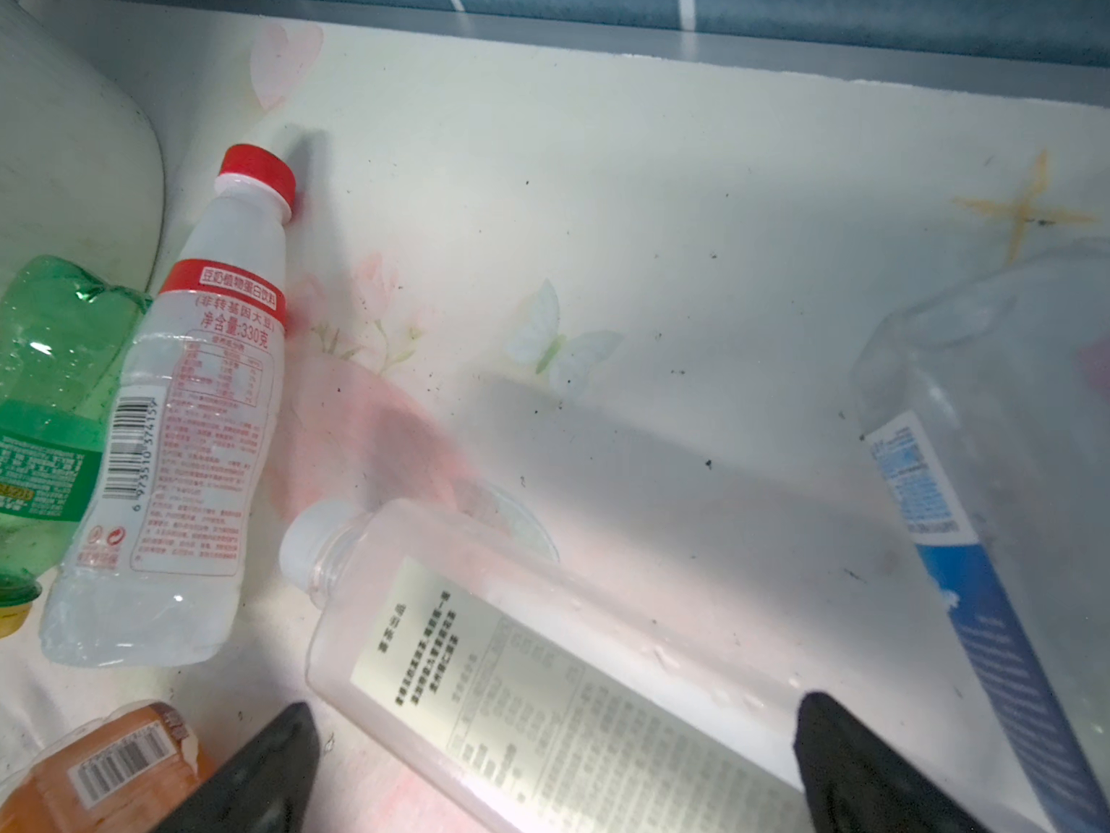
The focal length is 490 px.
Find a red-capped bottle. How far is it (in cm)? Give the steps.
Pixel: (197, 410)
Opposite edges: (123, 663), (283, 161)
Span in pixels = sqrt((283 - 123)**2 + (663 - 161)**2) = 527 px
True span ~ 20.1 cm
Distance from the camera = focal length * true span / span in pixels = 490 * 20.1 / 527 = 18.7 cm
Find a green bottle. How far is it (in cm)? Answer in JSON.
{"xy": [23, 441], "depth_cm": 20.0}
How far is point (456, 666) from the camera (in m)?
0.12
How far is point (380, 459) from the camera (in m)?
0.20
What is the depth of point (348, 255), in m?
0.23
